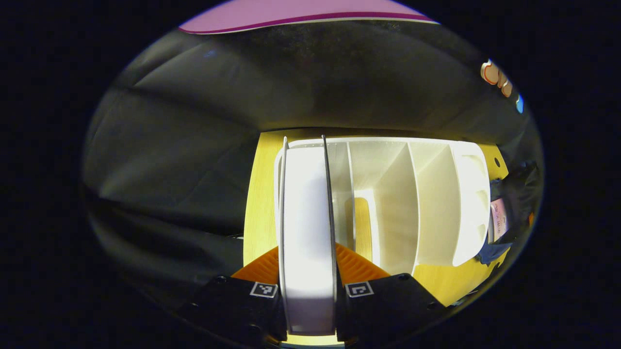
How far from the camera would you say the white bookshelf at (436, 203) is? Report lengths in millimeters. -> 195
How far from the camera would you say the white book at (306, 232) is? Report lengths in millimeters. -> 100
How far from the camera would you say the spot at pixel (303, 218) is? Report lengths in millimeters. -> 106
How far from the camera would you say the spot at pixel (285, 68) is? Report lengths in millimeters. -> 136
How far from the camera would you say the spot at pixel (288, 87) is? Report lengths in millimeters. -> 173
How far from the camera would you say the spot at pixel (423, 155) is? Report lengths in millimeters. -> 189
